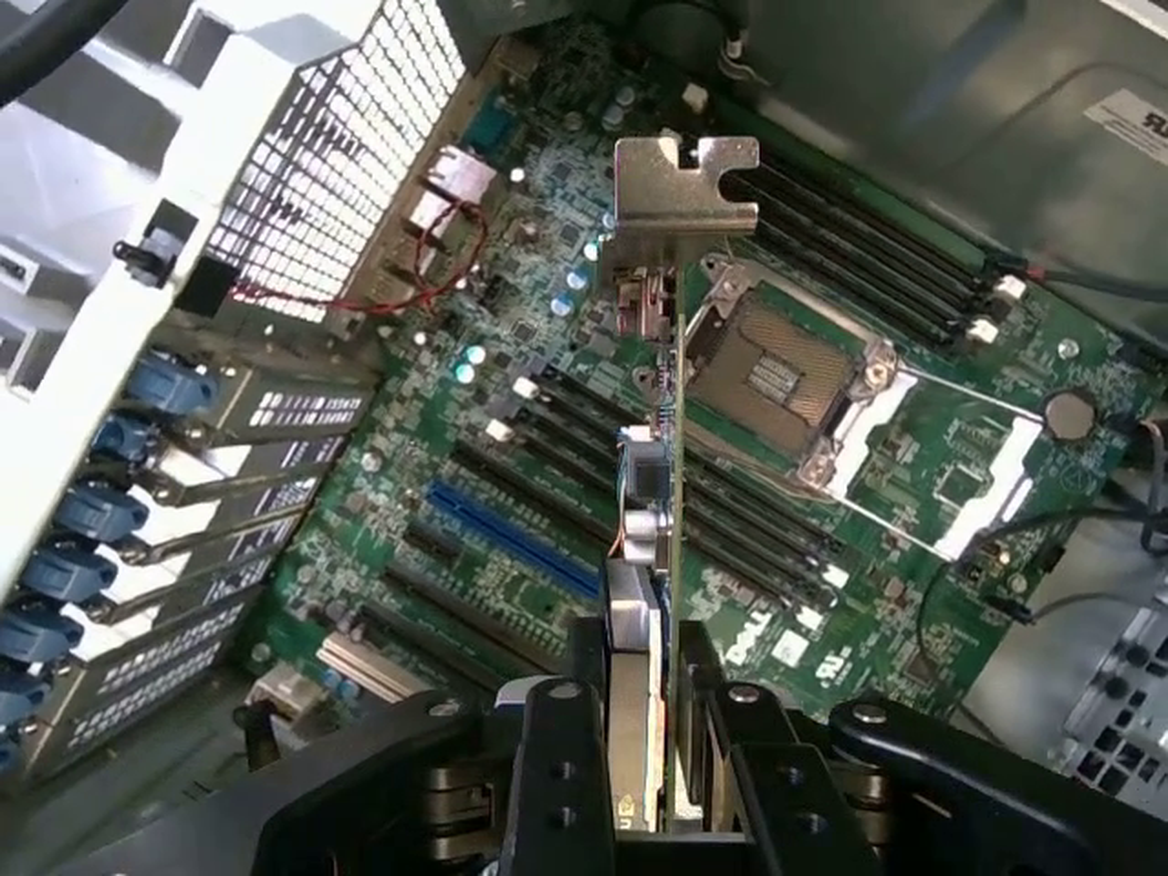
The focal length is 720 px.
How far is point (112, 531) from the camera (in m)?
0.195
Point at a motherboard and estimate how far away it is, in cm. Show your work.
Pixel: (451, 546)
Opposite edges: (380, 323), (984, 663)
Size in pixels = √((984 − 380)² + (663 − 323)²) = 693 px
Physical size ≈ 29.4 cm
Depth = focal length × physical size ÷ size in pixels = 720 × 29.4 ÷ 693 = 30.5 cm
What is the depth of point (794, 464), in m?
0.300
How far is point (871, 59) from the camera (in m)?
0.228
